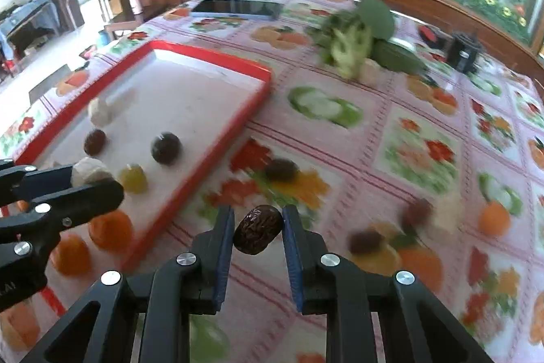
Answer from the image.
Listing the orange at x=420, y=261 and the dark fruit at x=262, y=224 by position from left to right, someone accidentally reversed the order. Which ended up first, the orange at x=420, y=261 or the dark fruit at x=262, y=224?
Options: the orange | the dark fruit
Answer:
the orange
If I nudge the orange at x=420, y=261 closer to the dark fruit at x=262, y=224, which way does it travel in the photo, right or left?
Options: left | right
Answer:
left
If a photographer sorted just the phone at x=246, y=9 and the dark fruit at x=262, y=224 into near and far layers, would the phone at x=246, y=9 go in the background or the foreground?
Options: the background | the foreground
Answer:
the background
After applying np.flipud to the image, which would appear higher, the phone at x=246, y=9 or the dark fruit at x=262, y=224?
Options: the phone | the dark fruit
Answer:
the dark fruit
